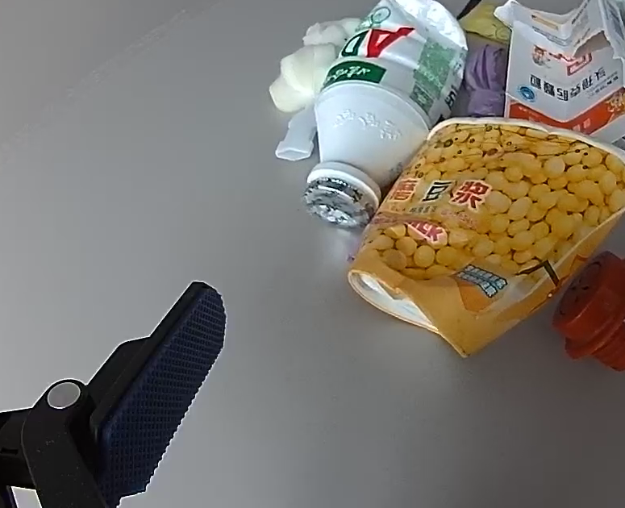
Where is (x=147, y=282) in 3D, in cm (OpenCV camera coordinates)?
(-7.6, 1.5, 22.1)

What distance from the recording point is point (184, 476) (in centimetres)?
17.1

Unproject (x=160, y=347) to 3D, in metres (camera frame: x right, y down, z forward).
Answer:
(-0.029, 0.018, 0.091)

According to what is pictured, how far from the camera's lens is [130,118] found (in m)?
0.287

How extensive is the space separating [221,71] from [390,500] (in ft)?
0.855

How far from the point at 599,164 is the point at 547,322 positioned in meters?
0.070

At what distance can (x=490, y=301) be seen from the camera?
0.142 m

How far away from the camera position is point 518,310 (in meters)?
0.147

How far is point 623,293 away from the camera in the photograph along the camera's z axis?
14.5 cm

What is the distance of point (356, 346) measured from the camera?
0.192m

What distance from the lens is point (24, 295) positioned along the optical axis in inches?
8.84

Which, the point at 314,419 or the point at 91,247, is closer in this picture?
the point at 314,419

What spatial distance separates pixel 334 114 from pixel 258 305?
0.291ft

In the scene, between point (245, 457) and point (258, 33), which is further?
point (258, 33)

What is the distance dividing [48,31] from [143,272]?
18.7 cm

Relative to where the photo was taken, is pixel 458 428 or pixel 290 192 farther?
pixel 290 192

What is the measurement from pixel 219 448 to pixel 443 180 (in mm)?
133

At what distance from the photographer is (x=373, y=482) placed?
162 millimetres

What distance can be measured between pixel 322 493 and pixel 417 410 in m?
0.046

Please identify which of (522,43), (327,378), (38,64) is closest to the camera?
(327,378)

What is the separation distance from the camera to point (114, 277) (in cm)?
22.5

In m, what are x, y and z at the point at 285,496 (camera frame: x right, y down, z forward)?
(-0.014, 0.086, 0.163)

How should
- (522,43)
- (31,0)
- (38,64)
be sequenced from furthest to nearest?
(38,64)
(31,0)
(522,43)
